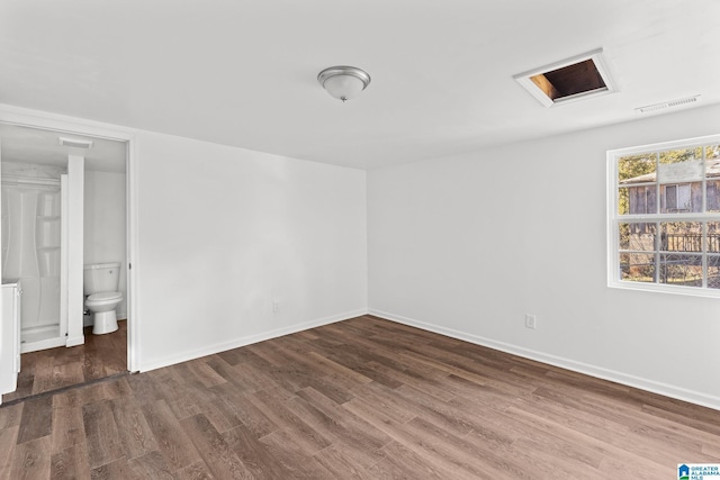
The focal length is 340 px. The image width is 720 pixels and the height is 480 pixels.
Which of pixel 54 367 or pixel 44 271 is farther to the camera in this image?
pixel 44 271

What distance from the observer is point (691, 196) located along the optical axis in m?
2.77

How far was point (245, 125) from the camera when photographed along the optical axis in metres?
3.08

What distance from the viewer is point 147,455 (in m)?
2.03

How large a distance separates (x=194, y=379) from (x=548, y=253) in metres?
3.59

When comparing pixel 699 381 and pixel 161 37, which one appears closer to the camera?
pixel 161 37

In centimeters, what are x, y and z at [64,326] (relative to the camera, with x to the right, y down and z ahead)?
(-350, 103, 406)

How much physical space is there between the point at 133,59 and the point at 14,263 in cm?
377

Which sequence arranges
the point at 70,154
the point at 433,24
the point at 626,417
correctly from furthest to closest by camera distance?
the point at 70,154, the point at 626,417, the point at 433,24

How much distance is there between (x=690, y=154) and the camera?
9.07ft

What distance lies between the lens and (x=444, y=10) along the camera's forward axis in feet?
4.94

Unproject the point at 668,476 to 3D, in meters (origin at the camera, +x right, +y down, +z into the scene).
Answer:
(1.68, 1.29, 1.87)

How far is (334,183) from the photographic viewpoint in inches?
195

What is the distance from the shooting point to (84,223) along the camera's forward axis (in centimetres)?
488

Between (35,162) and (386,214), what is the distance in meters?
4.54

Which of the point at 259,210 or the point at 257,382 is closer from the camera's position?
the point at 257,382

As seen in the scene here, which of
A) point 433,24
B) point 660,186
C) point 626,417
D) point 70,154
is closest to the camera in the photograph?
point 433,24

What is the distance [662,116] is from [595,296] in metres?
1.59

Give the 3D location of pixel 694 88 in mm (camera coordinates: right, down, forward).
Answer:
(2226, -1010, 2277)

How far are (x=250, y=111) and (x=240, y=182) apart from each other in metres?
1.34

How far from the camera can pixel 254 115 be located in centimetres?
282

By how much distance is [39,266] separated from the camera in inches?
164

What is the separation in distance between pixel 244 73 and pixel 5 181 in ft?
12.8
